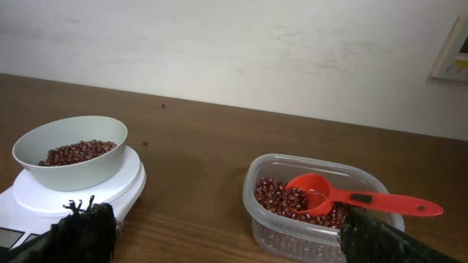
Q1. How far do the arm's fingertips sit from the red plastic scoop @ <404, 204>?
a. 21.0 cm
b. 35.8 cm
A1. a

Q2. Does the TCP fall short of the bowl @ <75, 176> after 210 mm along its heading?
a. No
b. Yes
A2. a

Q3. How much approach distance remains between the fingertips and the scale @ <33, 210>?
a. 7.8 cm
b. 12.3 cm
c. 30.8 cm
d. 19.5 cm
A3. b

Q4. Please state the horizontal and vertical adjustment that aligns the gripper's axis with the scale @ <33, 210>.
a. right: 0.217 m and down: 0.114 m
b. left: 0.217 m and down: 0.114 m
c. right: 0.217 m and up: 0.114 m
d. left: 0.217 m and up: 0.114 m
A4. b

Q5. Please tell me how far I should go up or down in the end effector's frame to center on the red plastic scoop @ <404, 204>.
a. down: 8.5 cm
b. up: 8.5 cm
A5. a

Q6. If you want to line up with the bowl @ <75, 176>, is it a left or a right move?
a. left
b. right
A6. a

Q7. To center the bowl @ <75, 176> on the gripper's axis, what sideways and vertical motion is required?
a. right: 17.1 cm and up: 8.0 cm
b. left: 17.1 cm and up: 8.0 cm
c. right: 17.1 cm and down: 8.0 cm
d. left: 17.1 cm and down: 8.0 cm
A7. d

